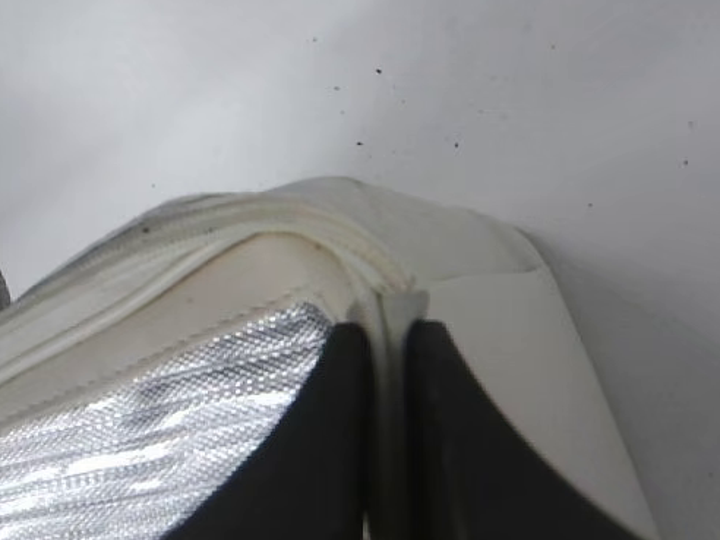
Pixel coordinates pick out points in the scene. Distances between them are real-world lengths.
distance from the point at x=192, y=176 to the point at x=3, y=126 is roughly five inches
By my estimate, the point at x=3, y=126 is fourteen inches from the camera.
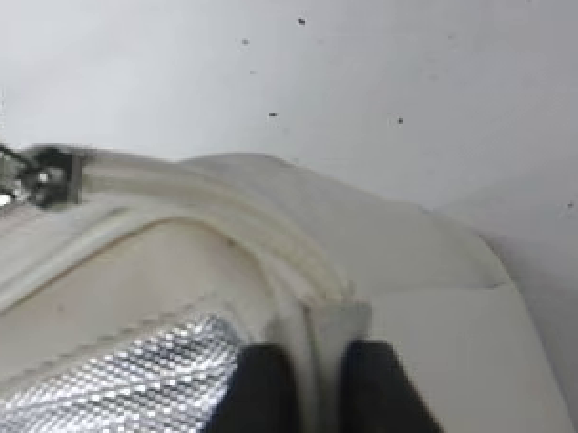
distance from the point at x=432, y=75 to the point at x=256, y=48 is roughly two inches
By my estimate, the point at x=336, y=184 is ten inches from the camera.
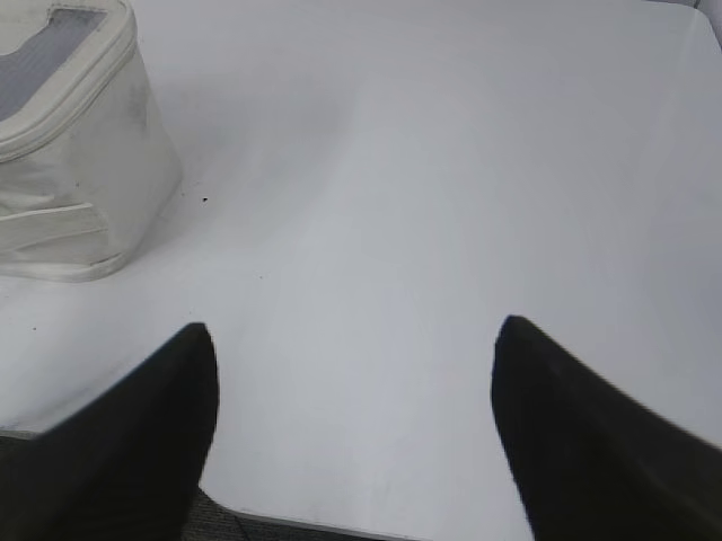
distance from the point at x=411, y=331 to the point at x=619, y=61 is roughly fourteen inches
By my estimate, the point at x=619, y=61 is twenty-two inches from the camera.
